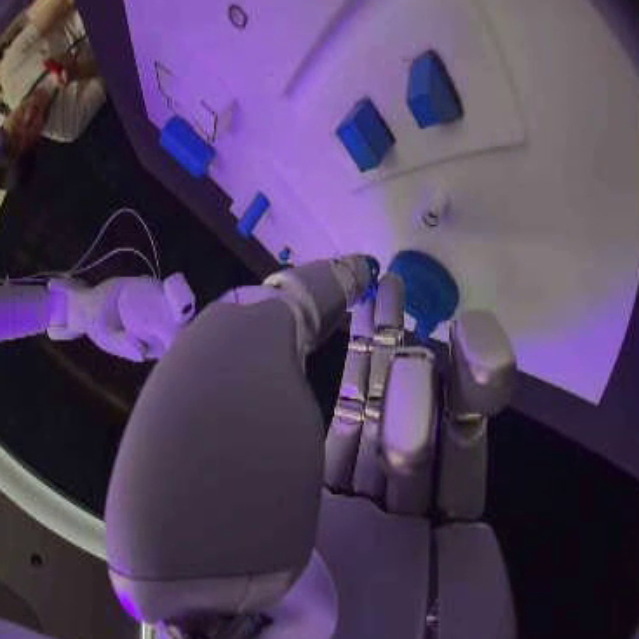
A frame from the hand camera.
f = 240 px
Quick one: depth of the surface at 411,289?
Depth: 15.7 centimeters.

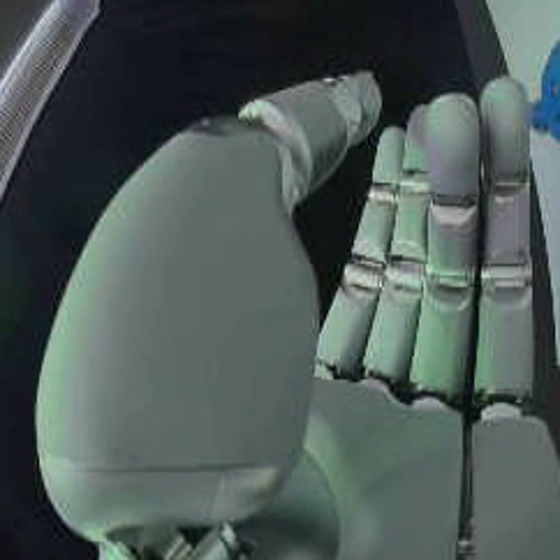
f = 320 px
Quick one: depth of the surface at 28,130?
Depth: 101.5 centimeters.

